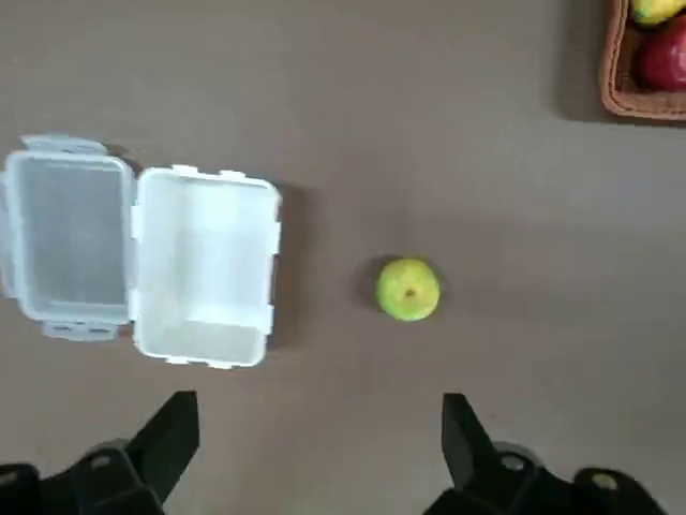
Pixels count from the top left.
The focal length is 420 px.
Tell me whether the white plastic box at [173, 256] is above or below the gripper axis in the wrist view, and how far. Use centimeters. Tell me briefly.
A correction of 1 centimetre up.

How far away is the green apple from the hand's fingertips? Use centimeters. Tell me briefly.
37 centimetres in a straight line.

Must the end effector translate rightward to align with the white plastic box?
No.

